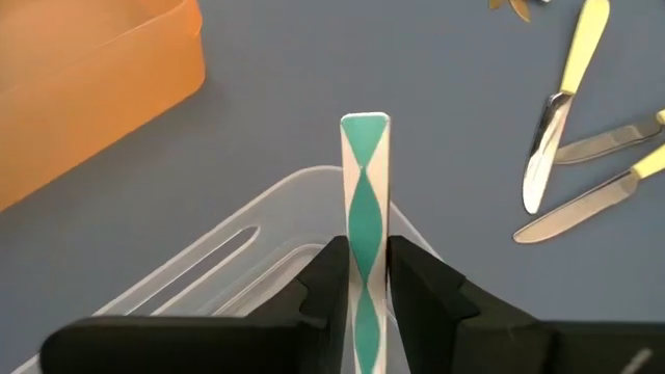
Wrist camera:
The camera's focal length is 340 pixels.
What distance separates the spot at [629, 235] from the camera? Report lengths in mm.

225 millimeters

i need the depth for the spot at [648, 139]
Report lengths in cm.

24.8 centimeters

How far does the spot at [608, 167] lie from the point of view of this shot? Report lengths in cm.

24.0 centimeters

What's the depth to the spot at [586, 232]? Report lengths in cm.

22.2 centimeters

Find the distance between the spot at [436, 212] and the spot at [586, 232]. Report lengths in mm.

104 millimeters

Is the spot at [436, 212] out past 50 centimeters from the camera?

no

